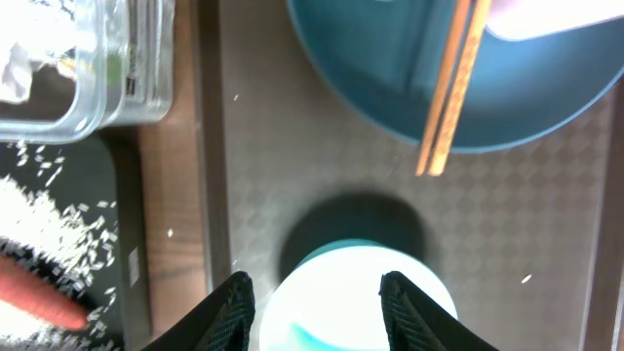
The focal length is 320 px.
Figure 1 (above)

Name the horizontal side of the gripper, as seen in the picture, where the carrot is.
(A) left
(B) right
A
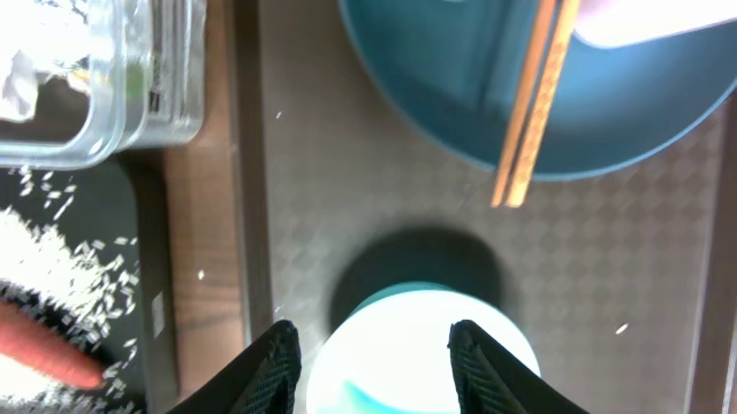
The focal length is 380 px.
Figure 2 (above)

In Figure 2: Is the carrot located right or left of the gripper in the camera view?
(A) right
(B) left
B
